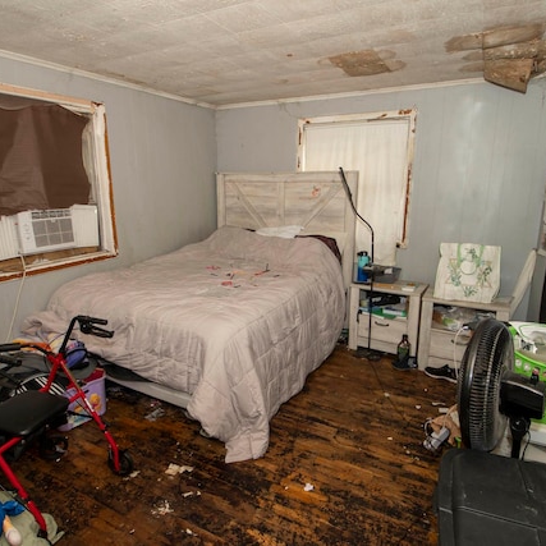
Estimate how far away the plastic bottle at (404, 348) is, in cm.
317.8
